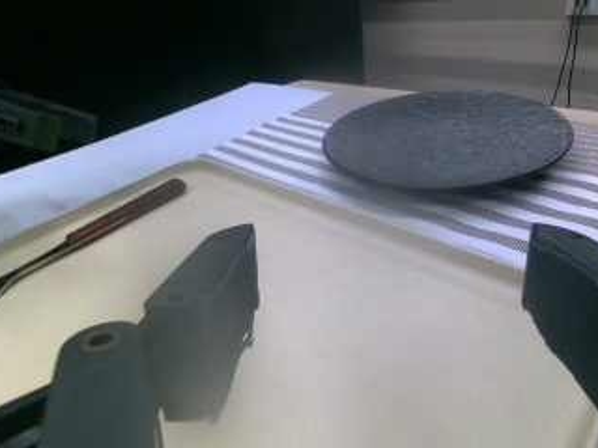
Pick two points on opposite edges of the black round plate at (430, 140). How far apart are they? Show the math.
Real size ~ 20.2 cm
Edge pixels: (324, 140), (572, 140)
Apparent size = 572 - 324 = 248 px
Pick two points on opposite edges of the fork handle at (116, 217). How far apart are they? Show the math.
Real size ~ 9.6 cm
Edge pixels: (69, 243), (183, 183)
Apparent size = sqrt((183 - 69)**2 + (243 - 183)**2) = 129 px
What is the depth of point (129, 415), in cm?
4.9
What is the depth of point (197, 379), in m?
0.07
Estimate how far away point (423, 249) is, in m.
0.24
